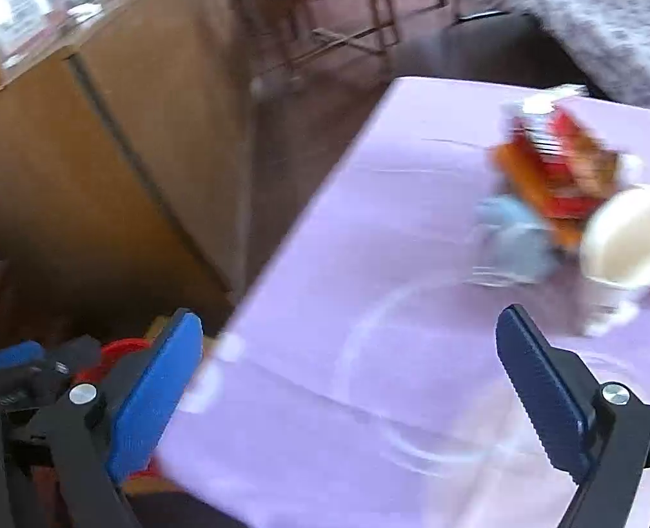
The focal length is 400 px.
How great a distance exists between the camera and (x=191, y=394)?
0.278m

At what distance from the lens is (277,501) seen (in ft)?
0.713

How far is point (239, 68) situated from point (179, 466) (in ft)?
4.517

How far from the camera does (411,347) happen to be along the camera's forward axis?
0.846 ft

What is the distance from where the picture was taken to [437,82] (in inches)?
17.14

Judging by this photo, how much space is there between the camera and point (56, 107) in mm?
462

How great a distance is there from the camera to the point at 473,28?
4.953ft

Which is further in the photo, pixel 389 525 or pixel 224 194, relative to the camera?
pixel 224 194

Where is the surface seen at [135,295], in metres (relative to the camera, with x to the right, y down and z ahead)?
(-0.428, 0.083, 0.830)

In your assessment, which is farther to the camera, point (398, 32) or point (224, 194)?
point (398, 32)

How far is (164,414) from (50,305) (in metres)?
1.001

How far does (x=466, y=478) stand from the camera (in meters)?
0.197

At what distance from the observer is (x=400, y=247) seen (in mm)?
309

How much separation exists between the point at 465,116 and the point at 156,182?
495 mm

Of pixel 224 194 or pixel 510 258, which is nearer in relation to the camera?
pixel 510 258

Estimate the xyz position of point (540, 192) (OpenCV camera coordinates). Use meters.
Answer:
(0.157, -0.048, 0.255)

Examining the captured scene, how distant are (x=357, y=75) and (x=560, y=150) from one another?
1.432m

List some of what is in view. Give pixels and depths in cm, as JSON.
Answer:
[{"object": "wrappers", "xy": [561, 171], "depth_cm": 23.2}]
